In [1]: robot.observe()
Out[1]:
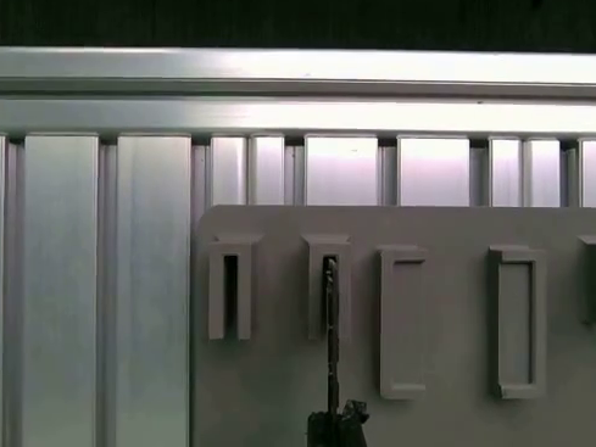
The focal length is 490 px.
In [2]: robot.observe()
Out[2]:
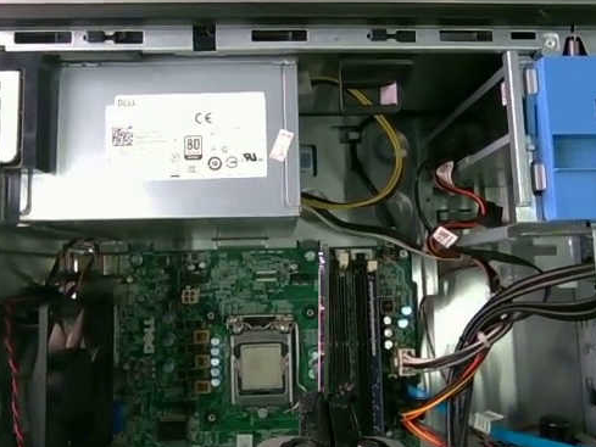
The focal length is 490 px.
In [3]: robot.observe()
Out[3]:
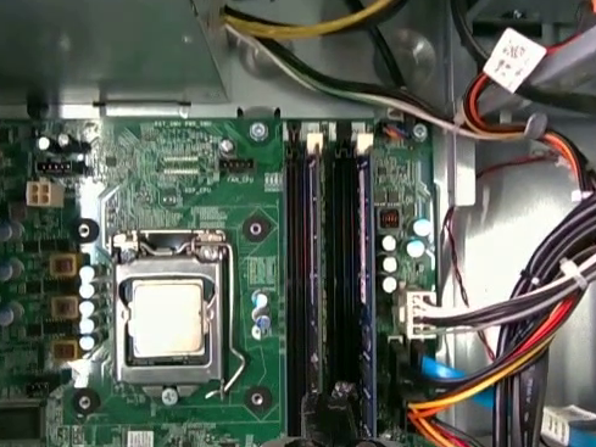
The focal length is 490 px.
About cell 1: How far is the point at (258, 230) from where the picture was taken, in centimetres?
19.9cm

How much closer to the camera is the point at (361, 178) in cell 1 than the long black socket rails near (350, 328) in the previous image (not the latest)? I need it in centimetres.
15.7cm

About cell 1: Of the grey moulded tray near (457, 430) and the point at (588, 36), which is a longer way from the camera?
the point at (588, 36)

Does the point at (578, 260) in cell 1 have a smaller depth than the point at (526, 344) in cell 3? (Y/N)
N

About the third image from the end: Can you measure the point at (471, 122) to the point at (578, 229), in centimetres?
6.3cm

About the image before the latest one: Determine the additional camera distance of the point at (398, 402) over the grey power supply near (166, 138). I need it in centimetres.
11.5cm

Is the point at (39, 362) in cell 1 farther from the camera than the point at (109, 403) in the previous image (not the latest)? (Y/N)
N

